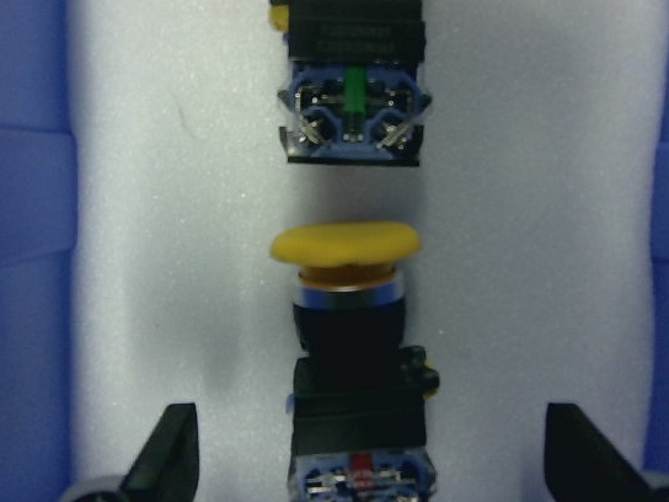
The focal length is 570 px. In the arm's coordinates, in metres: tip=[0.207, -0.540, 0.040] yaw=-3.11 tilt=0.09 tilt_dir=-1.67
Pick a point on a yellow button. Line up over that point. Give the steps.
Yellow button: at (380, 241)
Going straight down, the gripper lands at: (377, 414)
Error right in the image ≈ 0.002 m
Error up in the image ≈ 0.050 m
Image right, in the arm's axes = (cos(yaw), sin(yaw)) = (cos(-3.11), sin(-3.11)) = (-1.000, -0.032)
Image up, in the arm's axes = (-sin(yaw), cos(yaw)) = (0.032, -1.000)
Move = error right × image right + error up × image up = 0.002 × (-1.000, -0.032) + 0.050 × (0.032, -1.000) = (0.000, -0.050) m
New position = tip + move = (0.207, -0.540) + (0.000, -0.050) = (0.207, -0.590) m
Distance to move = √(0.000² + (-0.050)²) = 0.050 m
Lined up already (within 0.02 m)? 0.050 ≥ 0.02, so no
